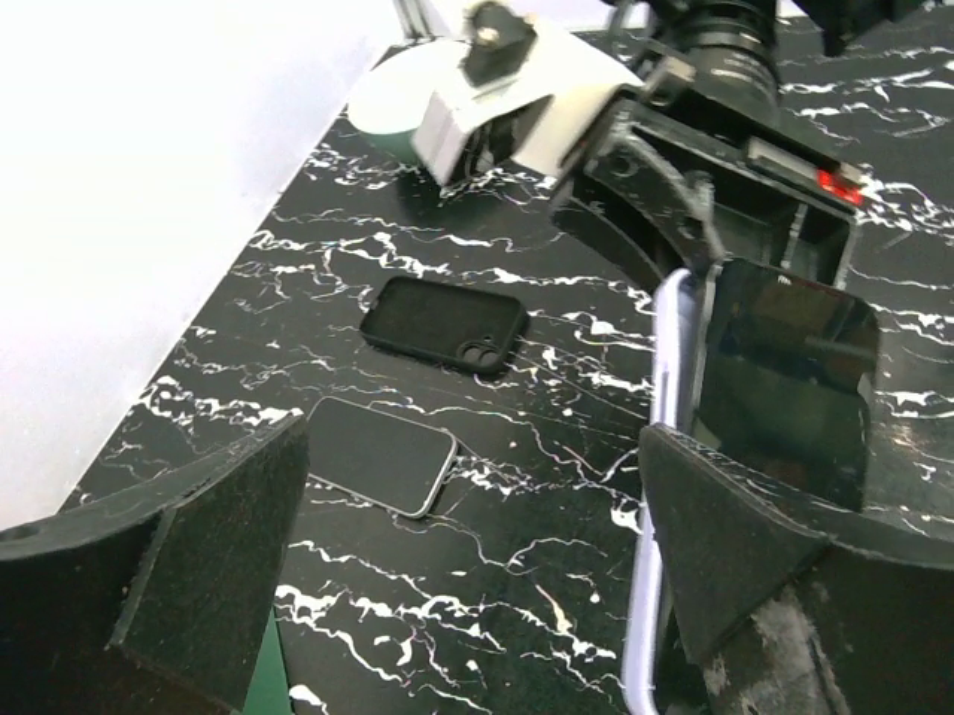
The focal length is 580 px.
How much further along its pointing direction must the tool tip go to reach the level of the black case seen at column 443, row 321? Give it in mm. A rough figure will do. Write numbers in words. Two hundred ninety millimetres.
left or right of the jaws: the phone Right.
How far is it, along the gripper's heading, from the fingertips to the phone? Give it in mm. A rough figure will do. Write numbers in words. Thirty-four millimetres.
Sideways adjustment for the black case? Give it in mm. A rough figure will do. Write numbers in words. Thirty-two millimetres left.
